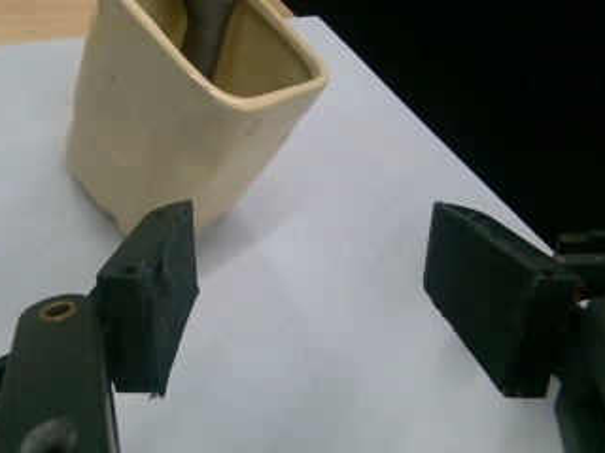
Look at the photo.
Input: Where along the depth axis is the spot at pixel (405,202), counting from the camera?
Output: 38.2 cm
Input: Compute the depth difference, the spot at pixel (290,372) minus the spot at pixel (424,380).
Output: -5.2 cm
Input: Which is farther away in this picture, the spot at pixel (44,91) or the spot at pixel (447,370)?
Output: the spot at pixel (447,370)
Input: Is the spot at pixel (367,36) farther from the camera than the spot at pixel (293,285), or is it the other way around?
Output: the spot at pixel (367,36)
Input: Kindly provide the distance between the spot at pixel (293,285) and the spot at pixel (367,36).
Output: 107.5 cm
